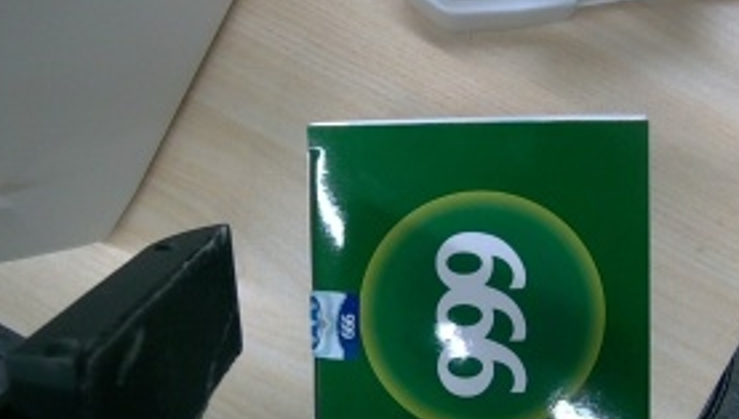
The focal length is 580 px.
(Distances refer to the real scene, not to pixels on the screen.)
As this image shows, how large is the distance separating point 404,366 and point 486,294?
0.96 inches

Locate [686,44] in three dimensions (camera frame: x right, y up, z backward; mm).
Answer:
(108, 57, -186)

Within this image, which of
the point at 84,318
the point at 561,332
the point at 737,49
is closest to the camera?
the point at 84,318

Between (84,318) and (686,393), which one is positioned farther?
(686,393)

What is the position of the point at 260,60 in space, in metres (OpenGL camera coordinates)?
(-0.038, 0.053, -0.213)

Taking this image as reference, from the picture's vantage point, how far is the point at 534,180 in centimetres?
12.2

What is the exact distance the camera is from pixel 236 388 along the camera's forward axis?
0.217 meters

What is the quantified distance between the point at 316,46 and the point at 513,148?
0.358 ft

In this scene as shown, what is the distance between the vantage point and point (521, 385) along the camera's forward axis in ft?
0.406

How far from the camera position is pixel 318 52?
0.209 m

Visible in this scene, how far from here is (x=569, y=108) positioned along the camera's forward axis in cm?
19.3

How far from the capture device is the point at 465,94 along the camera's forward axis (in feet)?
0.655

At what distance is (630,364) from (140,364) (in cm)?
9.8

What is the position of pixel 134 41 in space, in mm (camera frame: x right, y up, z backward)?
(-66, 48, -174)

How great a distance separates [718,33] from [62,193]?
21.4 cm

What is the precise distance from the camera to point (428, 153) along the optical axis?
0.414 ft

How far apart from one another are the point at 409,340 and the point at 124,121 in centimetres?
11.8

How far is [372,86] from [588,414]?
0.429 ft

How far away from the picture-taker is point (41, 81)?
14.9 centimetres

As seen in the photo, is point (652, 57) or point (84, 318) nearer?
point (84, 318)

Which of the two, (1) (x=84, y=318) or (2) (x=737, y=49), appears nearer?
(1) (x=84, y=318)

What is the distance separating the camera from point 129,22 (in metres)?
0.167

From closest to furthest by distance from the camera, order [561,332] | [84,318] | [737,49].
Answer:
[84,318] < [561,332] < [737,49]
